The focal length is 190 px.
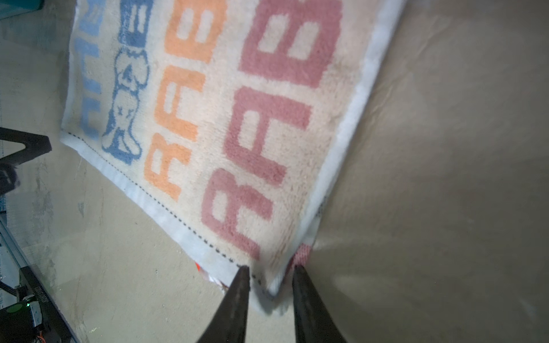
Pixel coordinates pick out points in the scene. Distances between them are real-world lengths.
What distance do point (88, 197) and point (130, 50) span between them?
0.541 ft

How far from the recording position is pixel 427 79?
6.9 cm

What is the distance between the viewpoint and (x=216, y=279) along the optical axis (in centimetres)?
11.5

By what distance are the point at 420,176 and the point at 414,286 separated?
41 millimetres

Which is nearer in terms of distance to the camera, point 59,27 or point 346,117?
point 346,117

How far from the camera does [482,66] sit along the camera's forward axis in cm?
6.2

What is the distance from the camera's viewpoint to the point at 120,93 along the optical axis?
0.150 metres

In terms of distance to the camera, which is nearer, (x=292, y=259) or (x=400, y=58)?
(x=400, y=58)

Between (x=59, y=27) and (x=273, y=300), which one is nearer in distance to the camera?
(x=273, y=300)

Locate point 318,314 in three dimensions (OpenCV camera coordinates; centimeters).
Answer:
(1.6, 4.6, 6.5)

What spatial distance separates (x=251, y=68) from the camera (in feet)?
0.296

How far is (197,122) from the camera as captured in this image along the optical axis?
109 mm

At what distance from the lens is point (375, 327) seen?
8.3cm

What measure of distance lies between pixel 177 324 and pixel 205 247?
0.285 feet

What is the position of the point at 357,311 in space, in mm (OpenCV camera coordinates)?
(38, 60, 86)

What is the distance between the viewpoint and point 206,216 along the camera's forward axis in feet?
0.364

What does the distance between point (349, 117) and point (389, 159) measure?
0.022 metres

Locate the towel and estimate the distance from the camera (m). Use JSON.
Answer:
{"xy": [223, 118], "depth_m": 0.100}
